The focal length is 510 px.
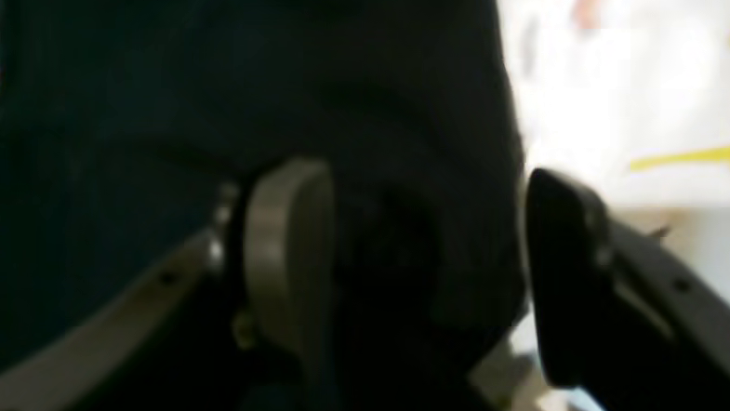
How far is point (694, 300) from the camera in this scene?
0.221 ft

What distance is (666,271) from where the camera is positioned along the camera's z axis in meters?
0.074

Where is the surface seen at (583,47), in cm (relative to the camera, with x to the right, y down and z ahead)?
(5.4, -3.9, 12.4)

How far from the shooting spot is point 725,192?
0.113 m

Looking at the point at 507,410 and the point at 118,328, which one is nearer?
the point at 118,328

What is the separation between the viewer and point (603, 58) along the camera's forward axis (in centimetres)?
12.2

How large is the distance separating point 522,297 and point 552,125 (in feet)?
0.146

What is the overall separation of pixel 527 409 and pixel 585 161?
0.064m

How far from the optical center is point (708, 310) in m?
0.066

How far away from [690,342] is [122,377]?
0.234ft

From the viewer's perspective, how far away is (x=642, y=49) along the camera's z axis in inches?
4.67

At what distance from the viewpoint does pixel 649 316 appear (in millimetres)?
68

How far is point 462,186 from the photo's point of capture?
12.1 centimetres

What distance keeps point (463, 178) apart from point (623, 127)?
0.042 metres

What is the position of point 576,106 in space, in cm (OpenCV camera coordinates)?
(5.4, -2.5, 12.6)

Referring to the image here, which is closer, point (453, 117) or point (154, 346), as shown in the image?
point (154, 346)

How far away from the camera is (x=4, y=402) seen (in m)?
0.059

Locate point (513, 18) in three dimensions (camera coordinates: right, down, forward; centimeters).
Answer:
(3.8, -4.7, 12.9)
